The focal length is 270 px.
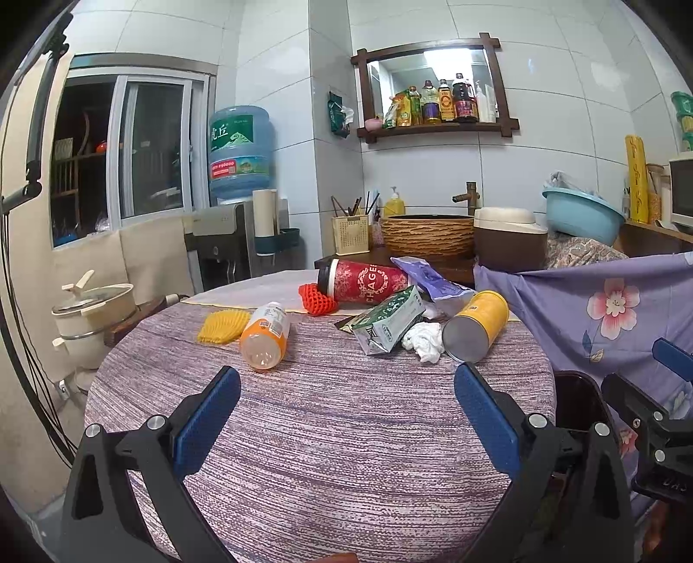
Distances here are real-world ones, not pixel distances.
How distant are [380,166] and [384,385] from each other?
1.173 metres

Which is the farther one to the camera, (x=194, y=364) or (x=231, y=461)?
(x=194, y=364)

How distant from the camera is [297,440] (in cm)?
21.7

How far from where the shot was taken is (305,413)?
0.834 ft

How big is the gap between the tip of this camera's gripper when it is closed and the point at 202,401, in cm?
7.3

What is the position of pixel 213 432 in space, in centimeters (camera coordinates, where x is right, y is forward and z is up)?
(-4.9, 7.8, -5.2)

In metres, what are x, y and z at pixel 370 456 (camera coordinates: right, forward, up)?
(0.020, 0.198, -0.143)

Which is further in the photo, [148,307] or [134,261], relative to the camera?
[134,261]

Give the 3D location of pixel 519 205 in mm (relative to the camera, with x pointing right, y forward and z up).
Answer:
(760, 955, 377)

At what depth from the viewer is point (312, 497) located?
158 mm

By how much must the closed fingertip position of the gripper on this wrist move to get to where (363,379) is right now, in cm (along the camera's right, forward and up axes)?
(1.9, 17.6, -7.1)

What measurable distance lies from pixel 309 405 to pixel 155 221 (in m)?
1.024

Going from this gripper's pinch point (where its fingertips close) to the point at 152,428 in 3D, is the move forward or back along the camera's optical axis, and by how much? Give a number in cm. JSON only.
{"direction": "back", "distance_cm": 7.3}

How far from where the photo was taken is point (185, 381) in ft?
0.972

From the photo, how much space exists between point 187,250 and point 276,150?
0.577 metres

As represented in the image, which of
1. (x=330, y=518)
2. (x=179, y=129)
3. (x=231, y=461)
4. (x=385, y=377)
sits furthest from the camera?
(x=179, y=129)

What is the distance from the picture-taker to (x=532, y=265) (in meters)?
0.623

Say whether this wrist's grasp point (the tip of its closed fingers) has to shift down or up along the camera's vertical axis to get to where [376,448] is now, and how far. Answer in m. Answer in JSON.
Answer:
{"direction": "down", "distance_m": 0.105}

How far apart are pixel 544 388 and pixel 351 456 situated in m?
0.237

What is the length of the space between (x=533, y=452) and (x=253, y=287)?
0.694 meters

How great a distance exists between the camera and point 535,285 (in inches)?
23.84

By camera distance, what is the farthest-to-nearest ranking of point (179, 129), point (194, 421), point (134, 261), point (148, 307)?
point (179, 129) > point (134, 261) > point (148, 307) > point (194, 421)

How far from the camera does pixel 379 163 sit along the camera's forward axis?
1.210 meters

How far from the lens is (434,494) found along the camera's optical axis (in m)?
0.152

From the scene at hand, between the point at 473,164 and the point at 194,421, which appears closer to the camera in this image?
the point at 194,421

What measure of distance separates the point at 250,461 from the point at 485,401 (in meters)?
0.207

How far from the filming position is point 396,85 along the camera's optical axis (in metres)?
1.037
